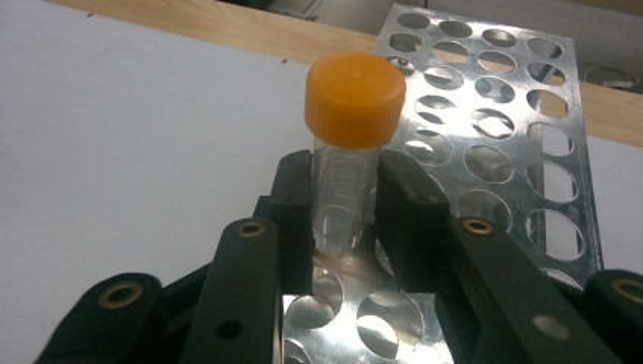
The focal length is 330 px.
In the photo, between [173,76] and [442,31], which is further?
[173,76]

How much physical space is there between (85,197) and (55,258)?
3.8 cm

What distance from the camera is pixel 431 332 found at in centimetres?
9.0

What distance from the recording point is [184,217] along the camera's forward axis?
19.1cm

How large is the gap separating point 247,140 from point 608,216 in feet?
0.775

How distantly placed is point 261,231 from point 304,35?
0.316 meters

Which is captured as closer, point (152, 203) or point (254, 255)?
point (254, 255)

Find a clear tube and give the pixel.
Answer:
[341, 200]

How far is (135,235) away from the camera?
18.3cm

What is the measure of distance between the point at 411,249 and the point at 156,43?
0.303 metres

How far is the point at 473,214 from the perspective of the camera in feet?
0.361

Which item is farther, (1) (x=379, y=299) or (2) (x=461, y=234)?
(1) (x=379, y=299)

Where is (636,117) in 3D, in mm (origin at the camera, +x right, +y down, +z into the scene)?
(276, -56, 288)

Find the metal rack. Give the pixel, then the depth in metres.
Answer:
(501, 152), 0.131 metres

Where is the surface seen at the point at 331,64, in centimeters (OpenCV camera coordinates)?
(0.2, -2.1, 6.0)

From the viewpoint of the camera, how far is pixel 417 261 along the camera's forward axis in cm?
7.7

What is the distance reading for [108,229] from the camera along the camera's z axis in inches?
7.29

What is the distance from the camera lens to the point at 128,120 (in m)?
0.234

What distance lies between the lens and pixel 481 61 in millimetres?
167
